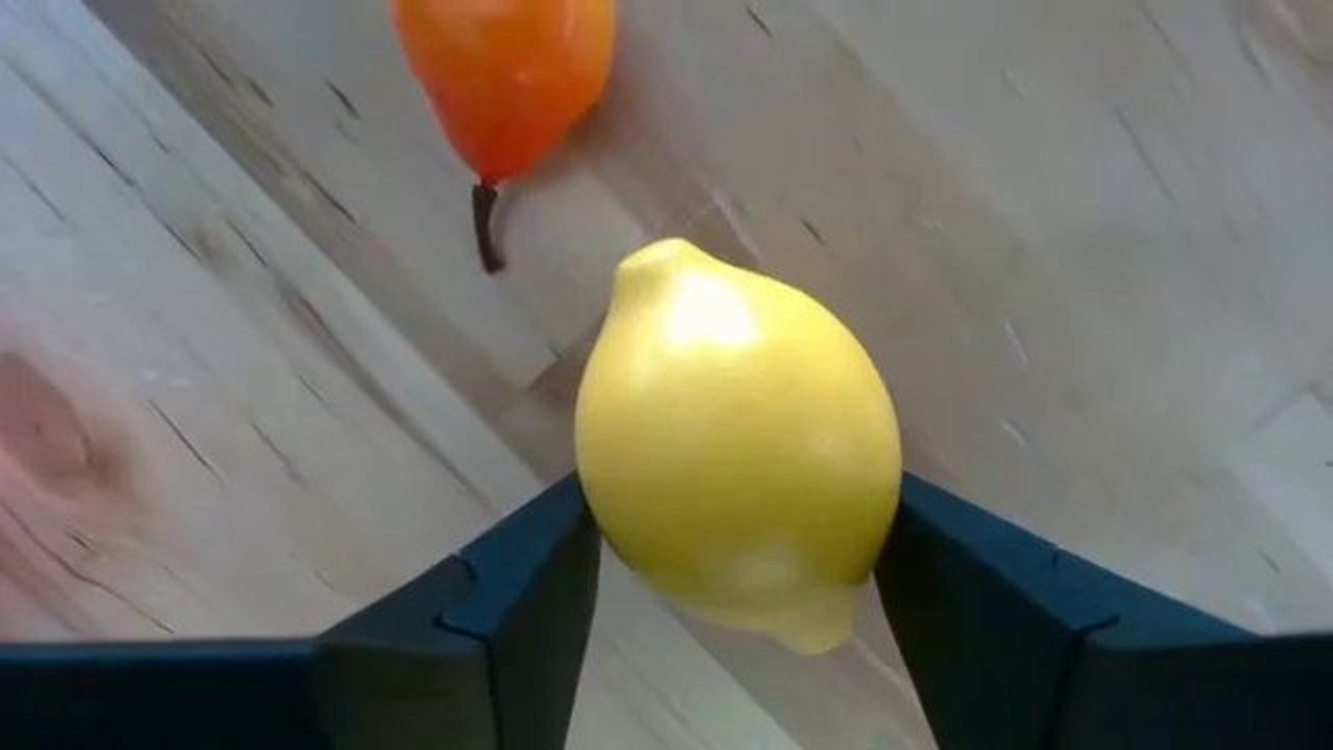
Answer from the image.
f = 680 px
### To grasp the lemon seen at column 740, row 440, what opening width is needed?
About 45 mm

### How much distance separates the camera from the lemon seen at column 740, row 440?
About 80 mm

